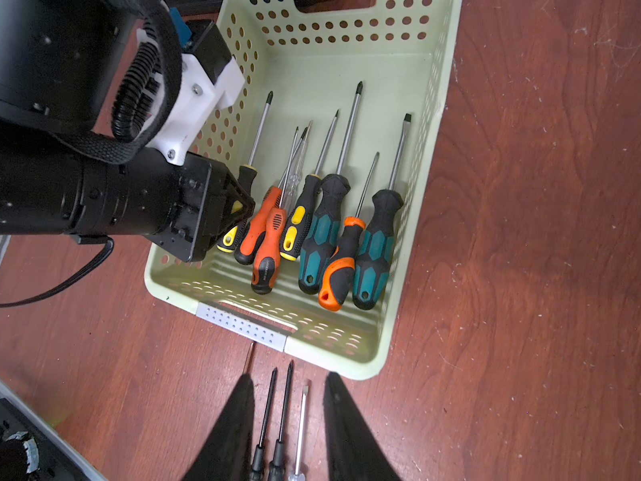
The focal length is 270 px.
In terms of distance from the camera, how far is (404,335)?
0.249m

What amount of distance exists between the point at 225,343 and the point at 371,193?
0.708ft

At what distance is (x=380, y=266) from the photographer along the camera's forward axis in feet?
0.765

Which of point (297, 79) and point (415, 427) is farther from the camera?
point (297, 79)

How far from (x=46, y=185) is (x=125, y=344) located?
0.934 ft

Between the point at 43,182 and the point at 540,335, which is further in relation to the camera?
the point at 540,335

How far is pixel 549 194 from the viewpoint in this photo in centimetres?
24.3

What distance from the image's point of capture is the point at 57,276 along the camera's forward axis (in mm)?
367

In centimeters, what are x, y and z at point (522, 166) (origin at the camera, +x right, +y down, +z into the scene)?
(17.2, -5.9, 25.0)

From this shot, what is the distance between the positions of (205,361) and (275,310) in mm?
113

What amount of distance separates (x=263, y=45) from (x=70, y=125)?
0.890 feet

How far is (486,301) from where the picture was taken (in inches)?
9.44

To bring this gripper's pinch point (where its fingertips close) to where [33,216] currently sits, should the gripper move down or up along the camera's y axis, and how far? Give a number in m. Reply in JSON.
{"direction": "up", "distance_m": 0.060}

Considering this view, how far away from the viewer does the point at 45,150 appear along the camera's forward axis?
0.108 m

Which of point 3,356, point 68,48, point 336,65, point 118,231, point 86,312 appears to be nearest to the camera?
point 68,48

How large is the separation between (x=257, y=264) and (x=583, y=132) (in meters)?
0.299

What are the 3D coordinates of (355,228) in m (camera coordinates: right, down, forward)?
(0.030, -0.010, 0.249)

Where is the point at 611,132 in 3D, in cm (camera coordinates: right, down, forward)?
(23.3, -8.1, 24.0)

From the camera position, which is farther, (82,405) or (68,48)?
(82,405)

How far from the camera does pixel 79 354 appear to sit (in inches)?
13.20

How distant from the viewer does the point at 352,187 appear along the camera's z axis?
28.0 centimetres

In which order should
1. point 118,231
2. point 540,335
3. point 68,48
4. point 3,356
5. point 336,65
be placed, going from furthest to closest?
point 3,356
point 336,65
point 540,335
point 118,231
point 68,48

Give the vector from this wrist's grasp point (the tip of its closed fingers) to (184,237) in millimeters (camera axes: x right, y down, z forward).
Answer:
(-85, -52, 81)

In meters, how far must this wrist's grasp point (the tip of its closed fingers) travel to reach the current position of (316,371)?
0.179

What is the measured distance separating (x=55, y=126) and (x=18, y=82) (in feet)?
0.054

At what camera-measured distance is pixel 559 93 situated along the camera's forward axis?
0.831 feet

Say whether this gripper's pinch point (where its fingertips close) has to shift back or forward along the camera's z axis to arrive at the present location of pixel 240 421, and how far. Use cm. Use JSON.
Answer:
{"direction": "back", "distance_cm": 2.4}
